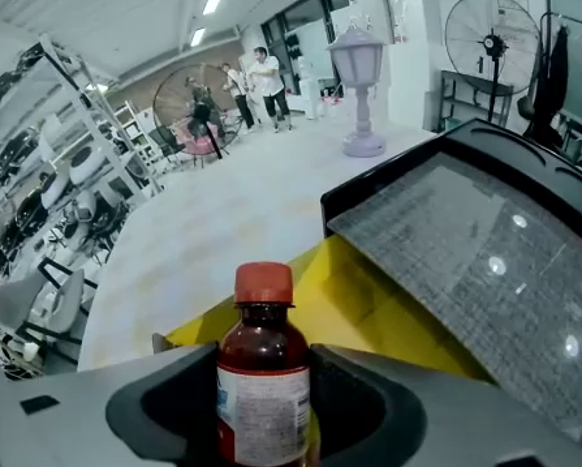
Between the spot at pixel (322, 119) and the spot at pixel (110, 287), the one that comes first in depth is the spot at pixel (110, 287).
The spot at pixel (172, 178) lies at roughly 3.65 m from the camera.
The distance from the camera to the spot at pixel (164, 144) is 3.41 m.
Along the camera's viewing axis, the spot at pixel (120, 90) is 3.64 m out.
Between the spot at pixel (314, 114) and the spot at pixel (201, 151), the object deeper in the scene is the spot at pixel (314, 114).
